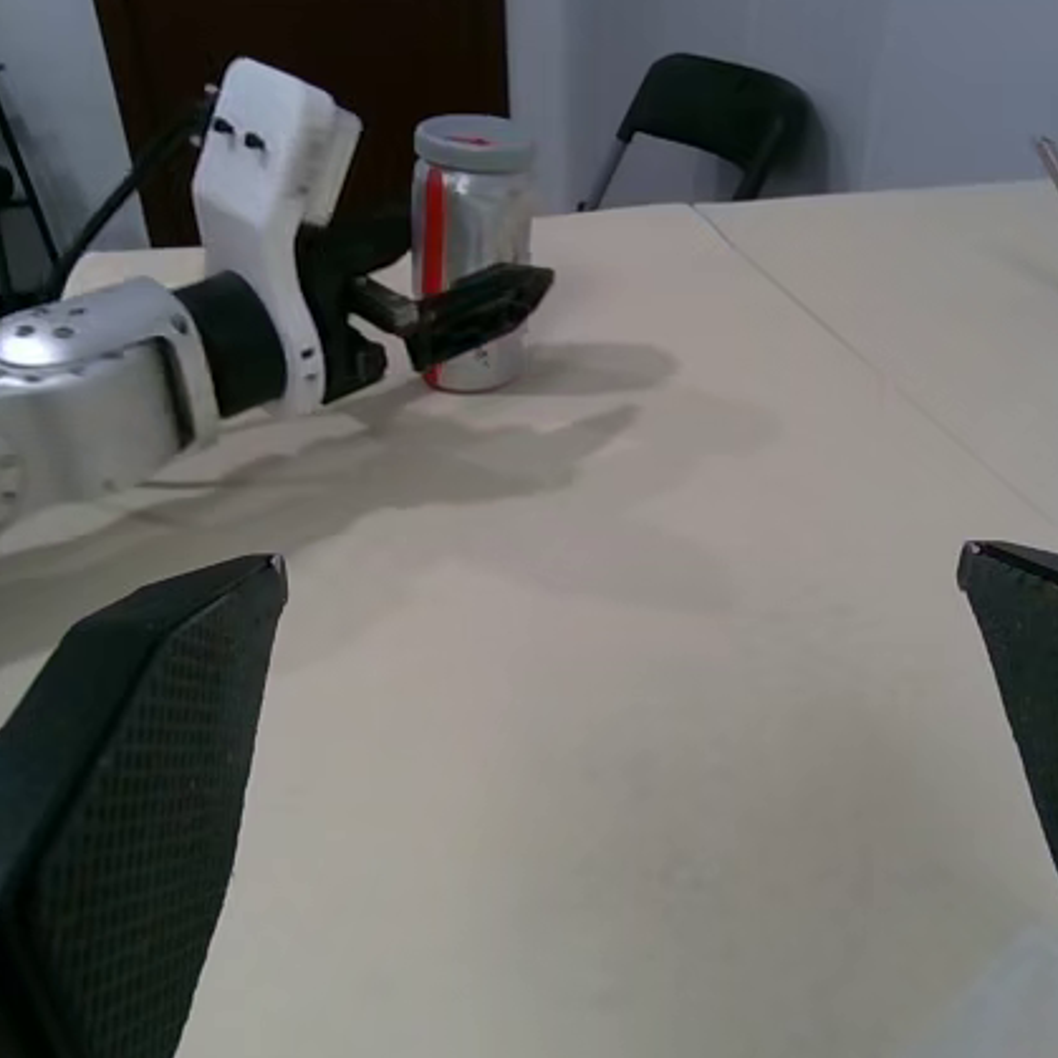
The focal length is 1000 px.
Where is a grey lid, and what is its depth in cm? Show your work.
Position in the image: (458, 142)
Edge pixels: (415, 143), (531, 143)
Span in pixels = 531 - 415 = 116 px
Physical span: about 4.8 cm
Depth = focal length * physical span / span in pixels = 1000 * 4.8 / 116 = 41.4 cm
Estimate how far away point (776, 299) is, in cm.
55.1
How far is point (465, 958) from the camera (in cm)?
22.6
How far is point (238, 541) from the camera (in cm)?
36.3
